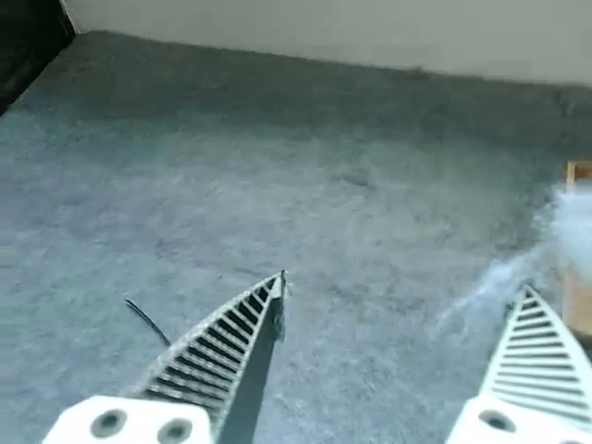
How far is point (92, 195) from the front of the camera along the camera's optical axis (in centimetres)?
41.8

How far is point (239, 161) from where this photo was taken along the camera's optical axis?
42.7 centimetres

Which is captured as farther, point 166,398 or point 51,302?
point 51,302

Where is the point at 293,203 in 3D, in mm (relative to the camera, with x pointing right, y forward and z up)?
(-2, 393, 16)

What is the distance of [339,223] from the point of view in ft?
1.238

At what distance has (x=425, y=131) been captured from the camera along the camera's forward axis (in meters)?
0.429

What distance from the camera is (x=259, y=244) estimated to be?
1.222 feet

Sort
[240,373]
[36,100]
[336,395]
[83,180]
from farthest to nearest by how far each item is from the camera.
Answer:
[36,100] → [83,180] → [336,395] → [240,373]

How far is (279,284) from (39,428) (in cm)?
29.0

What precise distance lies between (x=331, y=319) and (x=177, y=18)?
413 mm

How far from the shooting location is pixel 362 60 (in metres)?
0.493

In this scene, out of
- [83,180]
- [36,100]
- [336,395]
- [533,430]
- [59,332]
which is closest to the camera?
[533,430]

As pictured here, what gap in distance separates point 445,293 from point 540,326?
254mm

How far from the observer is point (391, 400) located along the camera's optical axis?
296mm

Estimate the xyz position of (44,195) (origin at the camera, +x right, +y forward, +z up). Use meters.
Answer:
(-0.253, 0.422, 0.026)

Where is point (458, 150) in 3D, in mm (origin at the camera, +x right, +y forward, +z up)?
(160, 413, 70)

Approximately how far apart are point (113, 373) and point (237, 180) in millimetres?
199

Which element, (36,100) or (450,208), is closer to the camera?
(450,208)

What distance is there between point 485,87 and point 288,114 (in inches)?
8.55

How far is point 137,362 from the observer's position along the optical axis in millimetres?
326

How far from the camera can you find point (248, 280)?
1.164ft

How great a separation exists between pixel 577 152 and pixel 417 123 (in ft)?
0.497

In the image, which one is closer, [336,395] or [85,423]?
[85,423]
